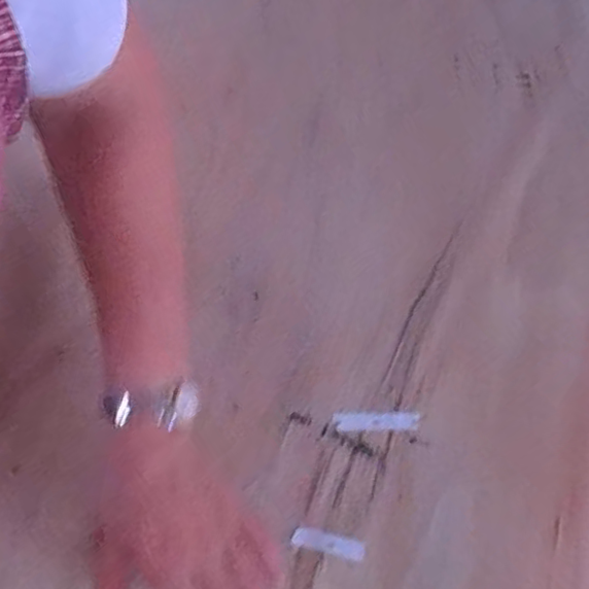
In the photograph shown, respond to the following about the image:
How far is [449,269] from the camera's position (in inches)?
21.46

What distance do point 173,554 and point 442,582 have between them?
214 millimetres

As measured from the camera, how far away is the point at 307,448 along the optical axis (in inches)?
19.69

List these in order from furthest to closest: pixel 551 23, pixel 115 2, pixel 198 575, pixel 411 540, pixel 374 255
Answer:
pixel 551 23 → pixel 374 255 → pixel 411 540 → pixel 198 575 → pixel 115 2

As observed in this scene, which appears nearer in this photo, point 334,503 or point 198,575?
point 198,575

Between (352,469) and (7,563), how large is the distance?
269 mm

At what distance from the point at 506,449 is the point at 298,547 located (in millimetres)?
187

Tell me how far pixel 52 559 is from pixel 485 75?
595 mm

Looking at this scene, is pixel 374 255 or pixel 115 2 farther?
pixel 374 255

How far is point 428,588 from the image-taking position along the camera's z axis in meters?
0.470

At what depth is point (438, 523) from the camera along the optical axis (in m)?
0.488

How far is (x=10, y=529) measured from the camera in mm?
461

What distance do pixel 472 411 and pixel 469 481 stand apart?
5.7 centimetres

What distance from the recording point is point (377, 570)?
1.560 feet

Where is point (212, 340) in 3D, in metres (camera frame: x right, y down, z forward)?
(-0.069, 0.039, 0.517)

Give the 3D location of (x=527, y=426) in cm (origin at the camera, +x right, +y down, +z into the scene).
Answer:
(19.3, 10.9, 50.8)

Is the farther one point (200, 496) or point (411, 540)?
point (411, 540)

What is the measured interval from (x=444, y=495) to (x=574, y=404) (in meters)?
0.132

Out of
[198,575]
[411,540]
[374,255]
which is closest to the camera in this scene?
[198,575]

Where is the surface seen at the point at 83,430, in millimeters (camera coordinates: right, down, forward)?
(-162, 105, 475)

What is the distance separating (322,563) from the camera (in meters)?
0.474

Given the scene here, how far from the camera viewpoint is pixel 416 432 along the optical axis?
1.676 ft

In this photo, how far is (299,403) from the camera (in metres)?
0.508
